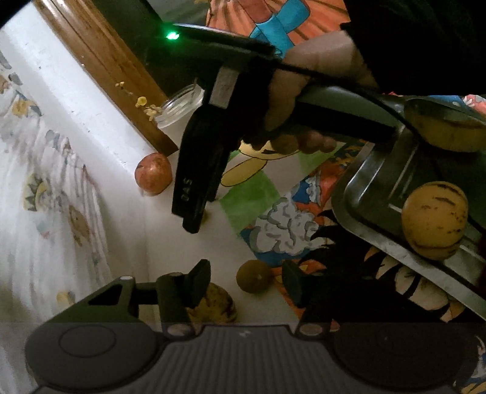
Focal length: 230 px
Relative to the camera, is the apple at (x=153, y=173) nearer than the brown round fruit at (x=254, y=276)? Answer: no
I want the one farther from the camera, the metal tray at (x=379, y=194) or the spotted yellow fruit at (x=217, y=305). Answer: metal tray
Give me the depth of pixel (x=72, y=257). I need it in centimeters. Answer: 12.5
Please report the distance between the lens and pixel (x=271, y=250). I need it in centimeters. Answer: 19.5
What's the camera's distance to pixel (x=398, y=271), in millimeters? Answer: 130
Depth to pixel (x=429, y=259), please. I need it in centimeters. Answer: 11.1
